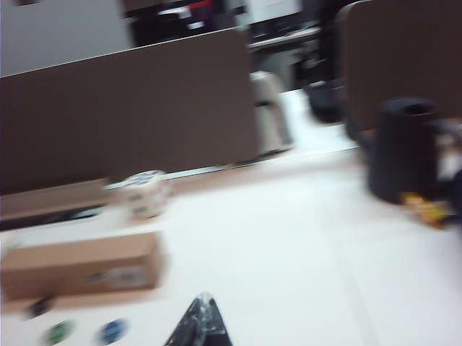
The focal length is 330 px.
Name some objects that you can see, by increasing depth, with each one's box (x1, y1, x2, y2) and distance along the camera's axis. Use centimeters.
- brown cardboard box: [1, 233, 162, 299], 52.0 cm
- yellow plastic wrapper: [401, 192, 448, 229], 56.0 cm
- black mug: [368, 97, 457, 203], 58.3 cm
- white tape roll: [121, 170, 171, 218], 71.3 cm
- dark grey divider panel: [340, 0, 462, 130], 72.7 cm
- dark grey divider panel: [0, 30, 258, 194], 79.6 cm

